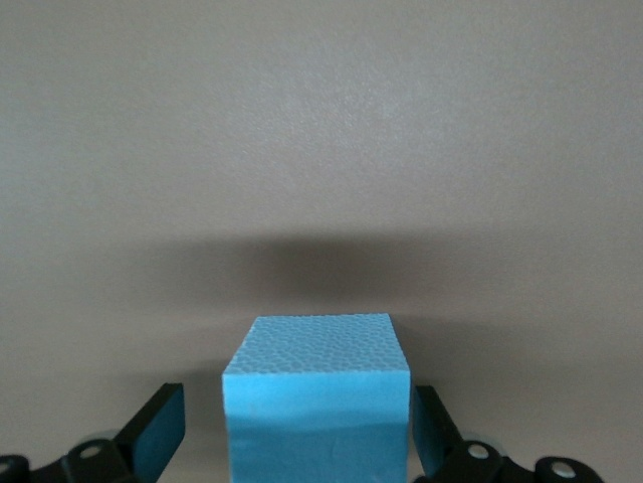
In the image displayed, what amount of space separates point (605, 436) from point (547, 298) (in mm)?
71

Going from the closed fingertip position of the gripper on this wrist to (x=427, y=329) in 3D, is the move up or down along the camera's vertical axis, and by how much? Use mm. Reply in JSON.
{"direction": "up", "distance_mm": 27}

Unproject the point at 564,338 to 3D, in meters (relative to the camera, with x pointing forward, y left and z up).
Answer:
(0.165, -0.102, -0.039)

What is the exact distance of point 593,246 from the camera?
158mm

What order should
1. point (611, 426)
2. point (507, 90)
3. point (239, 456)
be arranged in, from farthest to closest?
point (611, 426), point (507, 90), point (239, 456)

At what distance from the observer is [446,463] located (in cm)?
9.9

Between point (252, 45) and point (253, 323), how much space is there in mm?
108

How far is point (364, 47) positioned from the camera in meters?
0.146

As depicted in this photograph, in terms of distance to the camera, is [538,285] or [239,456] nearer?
[239,456]

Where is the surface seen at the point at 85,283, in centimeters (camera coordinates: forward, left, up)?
(16.4, 10.1, -1.6)

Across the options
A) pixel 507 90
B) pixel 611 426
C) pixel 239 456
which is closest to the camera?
pixel 239 456

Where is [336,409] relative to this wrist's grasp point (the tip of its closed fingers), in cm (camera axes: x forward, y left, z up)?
(-4.6, -1.4, 1.3)

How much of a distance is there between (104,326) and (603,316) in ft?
0.697

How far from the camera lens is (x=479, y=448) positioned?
0.341 feet

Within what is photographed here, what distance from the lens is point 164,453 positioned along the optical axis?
13.2 cm

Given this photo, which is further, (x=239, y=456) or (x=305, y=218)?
(x=305, y=218)

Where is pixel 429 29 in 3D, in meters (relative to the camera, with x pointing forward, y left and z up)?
(0.145, -0.039, 0.081)

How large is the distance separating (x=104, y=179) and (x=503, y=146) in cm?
16.0

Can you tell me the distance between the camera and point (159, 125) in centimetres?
15.3

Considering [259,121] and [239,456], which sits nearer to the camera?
[239,456]

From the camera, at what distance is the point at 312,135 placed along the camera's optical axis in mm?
152

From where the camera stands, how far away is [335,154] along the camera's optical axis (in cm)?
15.4

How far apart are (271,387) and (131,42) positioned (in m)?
0.137

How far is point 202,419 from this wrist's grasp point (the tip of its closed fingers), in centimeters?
4.9

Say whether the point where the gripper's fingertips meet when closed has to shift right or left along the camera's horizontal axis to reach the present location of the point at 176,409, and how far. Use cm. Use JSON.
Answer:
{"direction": "left", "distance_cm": 4.4}

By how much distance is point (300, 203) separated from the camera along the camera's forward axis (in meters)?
0.157

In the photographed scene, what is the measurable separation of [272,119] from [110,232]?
82mm
